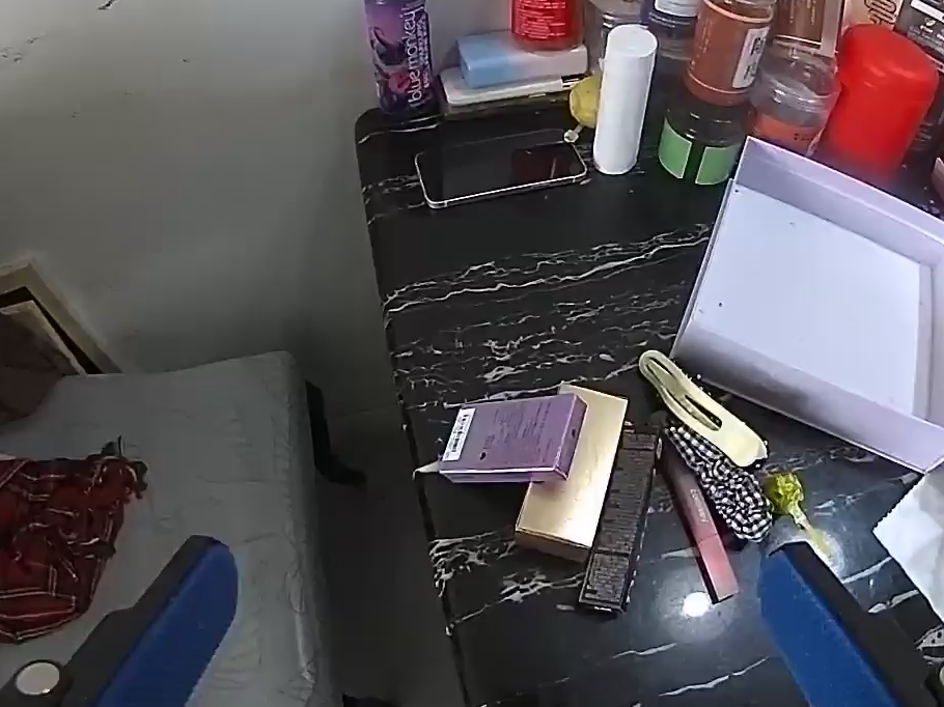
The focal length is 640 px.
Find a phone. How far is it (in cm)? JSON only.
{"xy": [456, 172], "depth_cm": 54.2}
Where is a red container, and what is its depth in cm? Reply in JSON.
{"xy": [889, 84], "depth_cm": 42.9}
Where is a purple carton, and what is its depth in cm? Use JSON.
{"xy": [497, 440], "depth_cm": 37.5}
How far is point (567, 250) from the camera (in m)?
0.498
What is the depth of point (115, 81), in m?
0.499
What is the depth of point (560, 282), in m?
0.481
